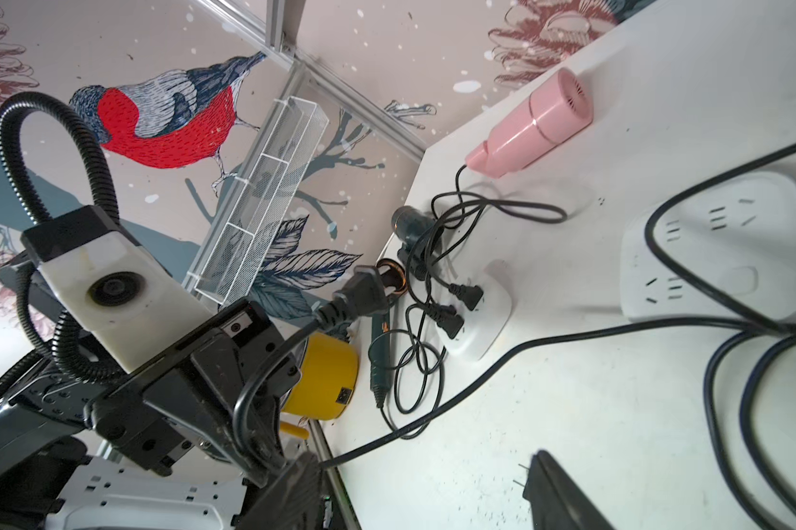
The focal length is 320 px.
To line the gripper up with the white power strip at x=740, y=234, it should move 7.6 in right and 1.0 in up.
The up/down move of the end effector in its own frame that lines it up with the pink blow dryer is 3.2 in up.
The left-right offset of the black plug at x=469, y=293 with respect to the end effector is 2.0 in right.
Compared with the jaws, the pink blow dryer is off to the right.
Projected onto the approach axis, the distance from the fingertips to the black plug at x=469, y=293 comes to 10.7 in.
